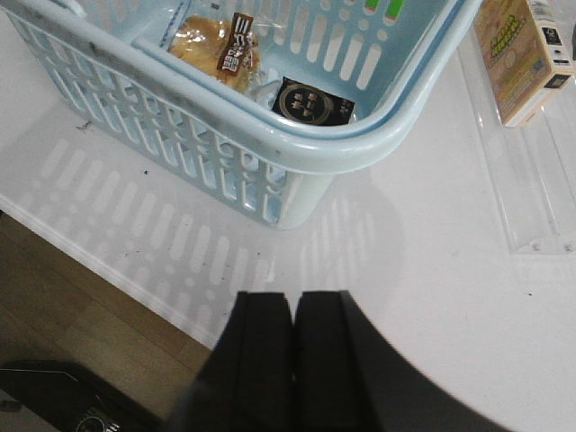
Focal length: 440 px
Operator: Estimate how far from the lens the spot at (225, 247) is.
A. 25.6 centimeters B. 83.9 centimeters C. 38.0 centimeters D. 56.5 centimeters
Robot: C
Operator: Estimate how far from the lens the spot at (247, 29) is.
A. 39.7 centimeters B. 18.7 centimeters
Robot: A
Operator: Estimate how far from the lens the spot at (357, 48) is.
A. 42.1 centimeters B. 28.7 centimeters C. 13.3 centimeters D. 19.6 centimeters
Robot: A
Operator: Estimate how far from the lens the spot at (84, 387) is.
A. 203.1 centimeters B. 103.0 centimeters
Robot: B
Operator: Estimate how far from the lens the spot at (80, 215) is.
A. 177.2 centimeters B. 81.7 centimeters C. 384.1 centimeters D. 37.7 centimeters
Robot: D
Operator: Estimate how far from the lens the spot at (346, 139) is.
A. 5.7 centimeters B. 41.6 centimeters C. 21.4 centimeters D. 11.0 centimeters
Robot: C
